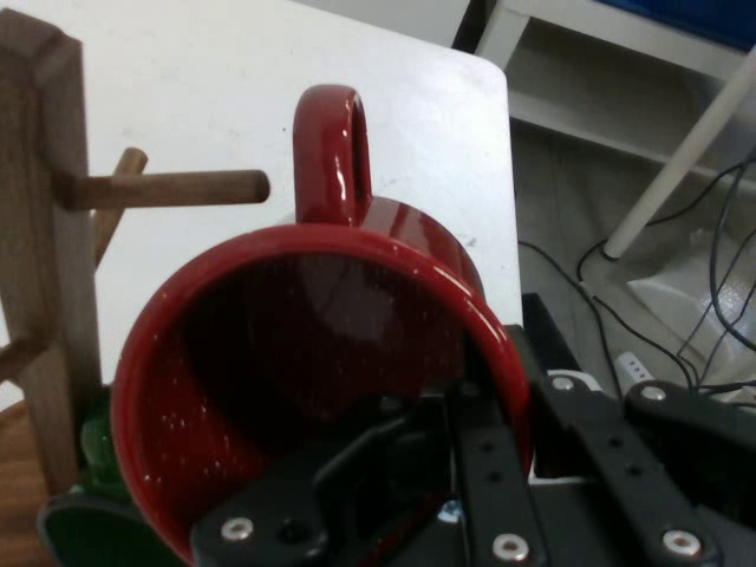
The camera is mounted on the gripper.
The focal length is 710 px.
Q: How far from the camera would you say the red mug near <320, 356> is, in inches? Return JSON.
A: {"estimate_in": 8.9}
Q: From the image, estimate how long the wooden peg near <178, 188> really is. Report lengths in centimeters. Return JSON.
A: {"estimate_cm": 5.5}
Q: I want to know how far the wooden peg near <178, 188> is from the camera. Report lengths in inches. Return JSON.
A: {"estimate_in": 7.6}
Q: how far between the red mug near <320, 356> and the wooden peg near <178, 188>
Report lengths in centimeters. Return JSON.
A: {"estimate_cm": 6.8}
